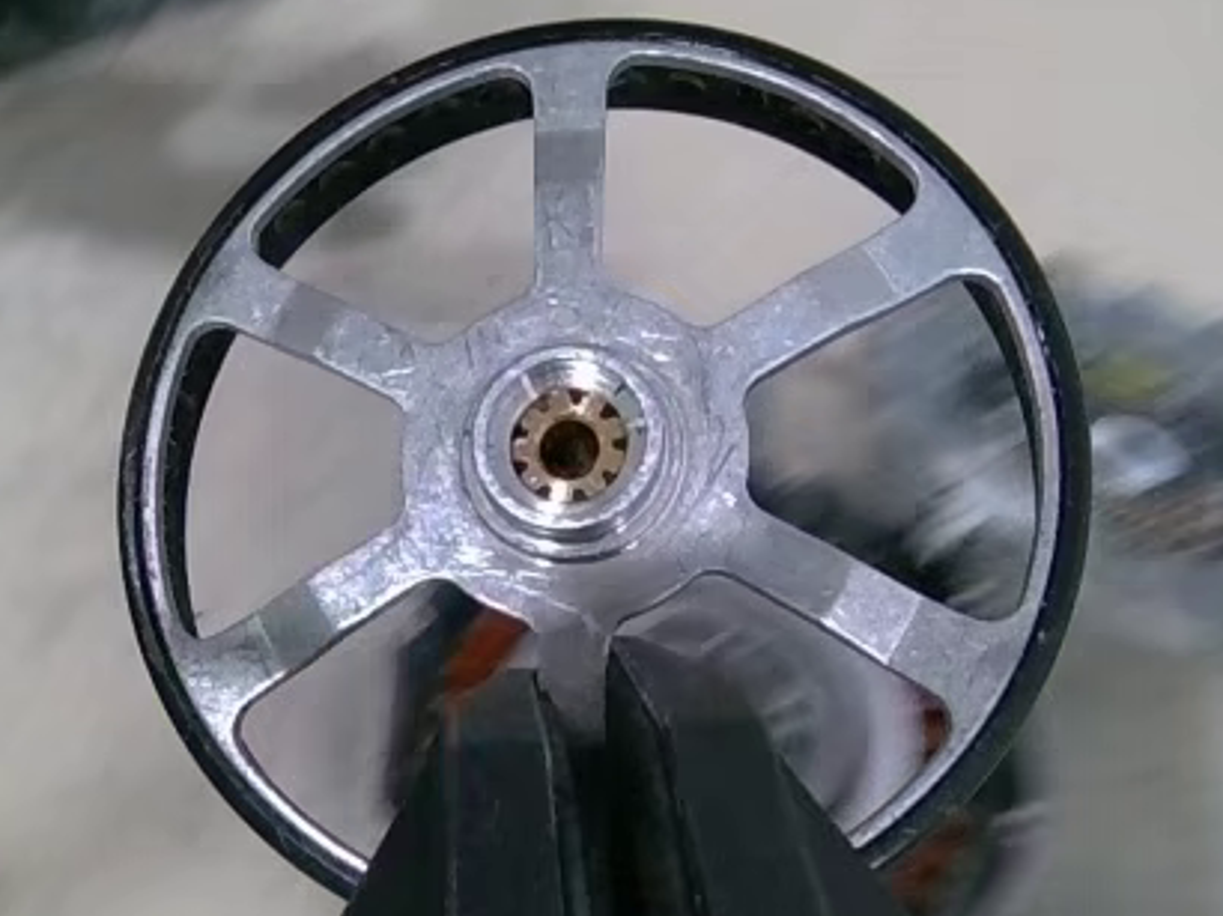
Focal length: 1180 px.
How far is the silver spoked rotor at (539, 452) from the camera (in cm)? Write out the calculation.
Physical size ≈ 8.0 cm
Endpoints: (127, 473), (1080, 425)
Size in pixels = √((1080 - 127)² + (473 - 425)²) = 954 px
Depth = focal length × physical size / size in pixels = 1180 × 8.0 / 954 = 9.9 cm
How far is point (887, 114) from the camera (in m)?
0.098
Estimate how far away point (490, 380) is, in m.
0.100
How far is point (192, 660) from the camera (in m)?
0.100
